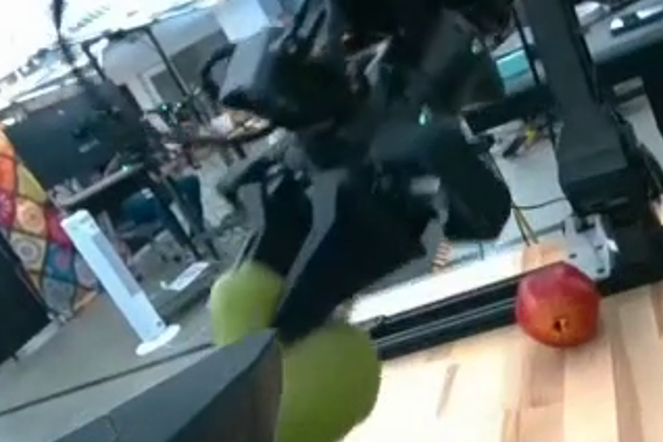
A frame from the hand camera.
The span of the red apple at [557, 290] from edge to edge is 2.9 inches.
